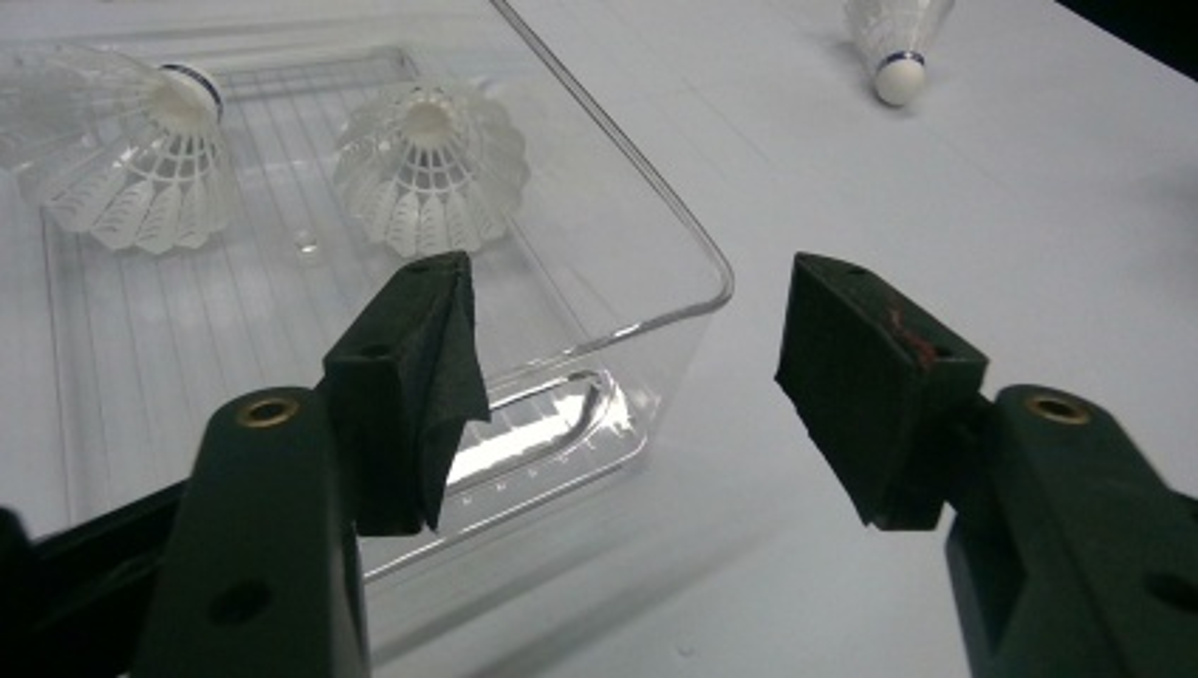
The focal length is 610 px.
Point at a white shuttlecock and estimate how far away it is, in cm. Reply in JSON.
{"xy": [114, 151], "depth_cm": 21.2}
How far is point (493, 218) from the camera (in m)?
0.23
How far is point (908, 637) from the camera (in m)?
0.17
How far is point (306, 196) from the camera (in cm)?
23.9
